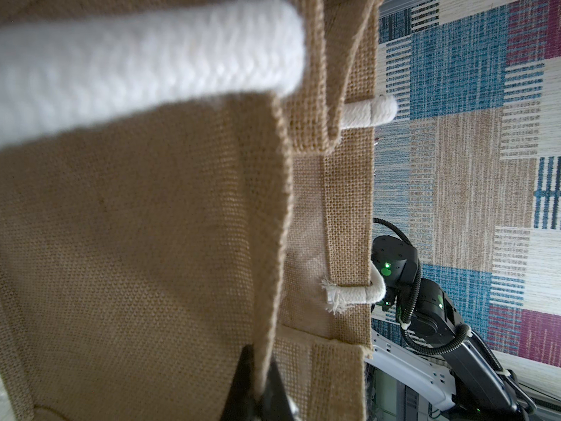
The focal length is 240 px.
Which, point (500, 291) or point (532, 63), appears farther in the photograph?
point (500, 291)

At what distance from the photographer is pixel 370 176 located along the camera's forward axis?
0.148 meters

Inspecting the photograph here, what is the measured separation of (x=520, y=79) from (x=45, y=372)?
94.1cm

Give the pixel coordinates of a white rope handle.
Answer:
[97,73]

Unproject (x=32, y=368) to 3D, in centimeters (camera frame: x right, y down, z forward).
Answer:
(-17.4, 10.4, 15.3)

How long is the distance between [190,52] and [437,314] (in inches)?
18.63

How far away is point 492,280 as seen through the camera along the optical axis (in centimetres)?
69.3

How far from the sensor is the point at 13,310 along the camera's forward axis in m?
0.141

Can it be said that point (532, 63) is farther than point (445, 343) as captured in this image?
Yes

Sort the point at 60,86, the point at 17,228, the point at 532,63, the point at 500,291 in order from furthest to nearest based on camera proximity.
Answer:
the point at 500,291
the point at 532,63
the point at 17,228
the point at 60,86

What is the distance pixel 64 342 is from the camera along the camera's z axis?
0.448 ft

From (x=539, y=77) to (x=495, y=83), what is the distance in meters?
0.075

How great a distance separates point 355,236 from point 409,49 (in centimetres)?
73.8

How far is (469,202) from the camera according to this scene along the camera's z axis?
681 millimetres

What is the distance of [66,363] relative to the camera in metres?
0.142

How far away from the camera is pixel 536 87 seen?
586 millimetres

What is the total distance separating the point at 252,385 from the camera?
2.75 inches

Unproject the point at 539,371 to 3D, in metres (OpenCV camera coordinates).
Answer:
(0.690, 0.402, 0.689)
